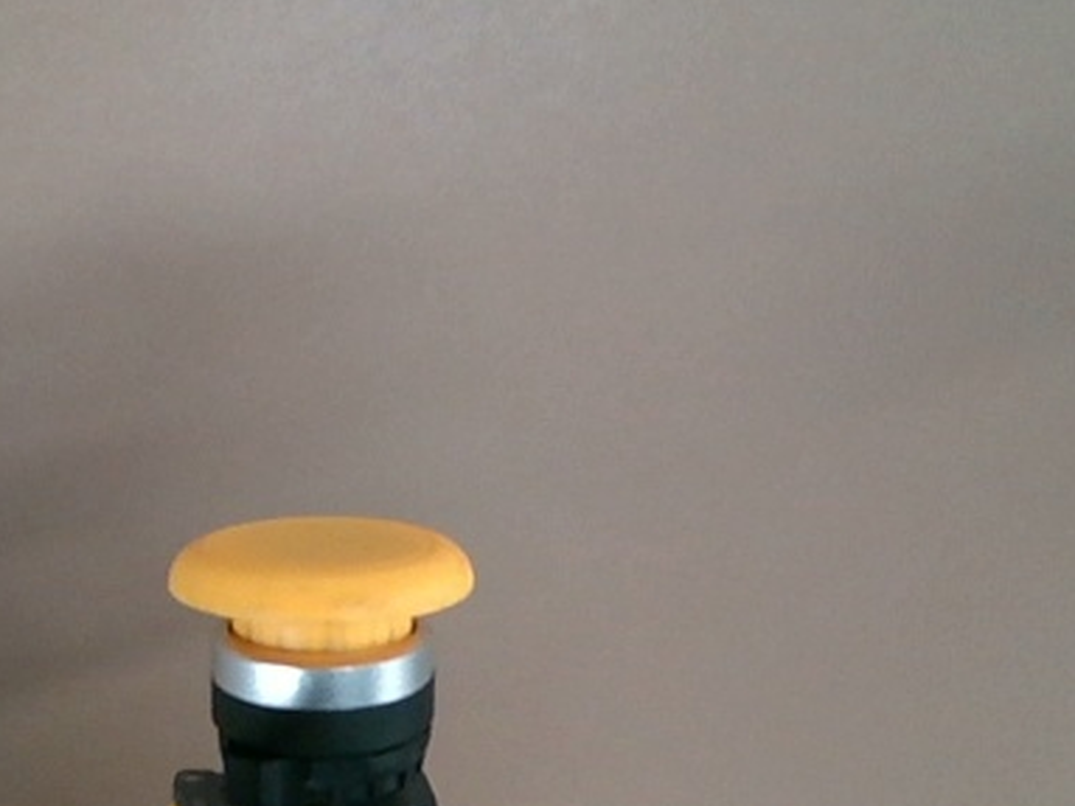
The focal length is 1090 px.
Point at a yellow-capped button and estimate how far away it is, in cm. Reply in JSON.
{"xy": [298, 585], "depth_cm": 12.4}
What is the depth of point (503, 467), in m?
0.415
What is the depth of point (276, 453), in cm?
40.3
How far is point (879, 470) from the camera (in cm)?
43.6
